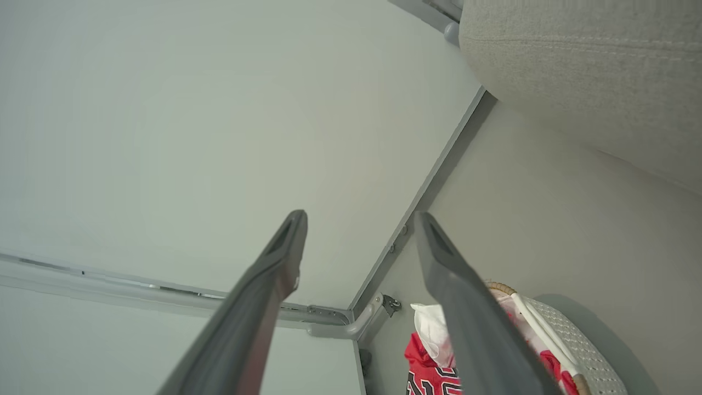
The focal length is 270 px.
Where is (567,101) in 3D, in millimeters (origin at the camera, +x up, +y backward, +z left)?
(114, -259, -214)

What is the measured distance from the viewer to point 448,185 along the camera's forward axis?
86.0cm

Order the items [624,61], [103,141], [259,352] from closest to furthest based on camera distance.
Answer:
[259,352], [624,61], [103,141]

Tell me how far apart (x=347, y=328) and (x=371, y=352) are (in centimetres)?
14.4

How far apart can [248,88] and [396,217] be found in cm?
57.5

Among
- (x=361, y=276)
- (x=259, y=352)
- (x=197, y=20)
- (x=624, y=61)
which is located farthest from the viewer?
(x=361, y=276)

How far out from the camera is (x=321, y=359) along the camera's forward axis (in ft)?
2.943

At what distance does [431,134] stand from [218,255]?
76.9 cm

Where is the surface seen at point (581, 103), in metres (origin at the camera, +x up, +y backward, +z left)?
(0.106, -0.243, -0.214)

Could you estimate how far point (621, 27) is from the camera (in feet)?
0.563

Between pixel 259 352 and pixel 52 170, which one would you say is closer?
pixel 259 352

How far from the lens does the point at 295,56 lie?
24.42 inches

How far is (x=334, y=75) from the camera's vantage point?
2.143ft

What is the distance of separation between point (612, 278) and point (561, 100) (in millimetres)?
330

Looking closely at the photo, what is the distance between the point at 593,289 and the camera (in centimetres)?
43.2

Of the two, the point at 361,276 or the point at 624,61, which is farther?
the point at 361,276

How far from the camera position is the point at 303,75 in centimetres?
64.4

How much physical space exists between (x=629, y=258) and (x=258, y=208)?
83.5cm

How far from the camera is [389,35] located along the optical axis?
0.623m

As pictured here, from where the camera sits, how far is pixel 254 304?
71 millimetres

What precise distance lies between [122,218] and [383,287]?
89.9 centimetres

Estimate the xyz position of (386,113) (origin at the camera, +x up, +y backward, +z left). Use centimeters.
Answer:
(27.8, -71.9, -9.2)

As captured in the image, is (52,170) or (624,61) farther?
(52,170)
